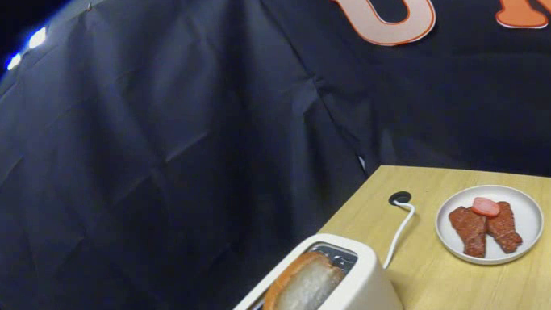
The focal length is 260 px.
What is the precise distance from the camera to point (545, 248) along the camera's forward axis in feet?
0.727

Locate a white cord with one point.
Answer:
(398, 232)

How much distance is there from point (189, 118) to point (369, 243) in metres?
0.700

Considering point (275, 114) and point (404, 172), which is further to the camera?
point (275, 114)

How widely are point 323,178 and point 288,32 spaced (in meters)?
0.705

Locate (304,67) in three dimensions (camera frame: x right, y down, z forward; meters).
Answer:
(0.089, -0.397, 0.990)

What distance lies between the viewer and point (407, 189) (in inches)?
22.40

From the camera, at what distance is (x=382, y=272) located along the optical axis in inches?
9.60

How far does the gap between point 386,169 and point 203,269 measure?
708mm

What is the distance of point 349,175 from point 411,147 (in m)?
0.301

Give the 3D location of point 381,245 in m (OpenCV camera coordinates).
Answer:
(0.200, 0.195, 0.444)

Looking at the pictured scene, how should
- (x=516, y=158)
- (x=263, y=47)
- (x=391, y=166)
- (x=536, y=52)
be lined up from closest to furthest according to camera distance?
(x=536, y=52), (x=516, y=158), (x=391, y=166), (x=263, y=47)

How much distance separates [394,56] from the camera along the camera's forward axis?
27.21 inches

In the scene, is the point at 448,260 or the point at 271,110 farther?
the point at 271,110

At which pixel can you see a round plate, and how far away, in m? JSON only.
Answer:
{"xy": [528, 211], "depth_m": 0.297}

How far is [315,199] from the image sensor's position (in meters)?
1.016

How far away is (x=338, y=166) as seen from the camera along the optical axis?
3.453ft

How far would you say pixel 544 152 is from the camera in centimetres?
39.8

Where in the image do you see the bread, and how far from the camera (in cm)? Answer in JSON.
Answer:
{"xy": [303, 291], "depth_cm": 21.1}

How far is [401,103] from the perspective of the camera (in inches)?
30.73
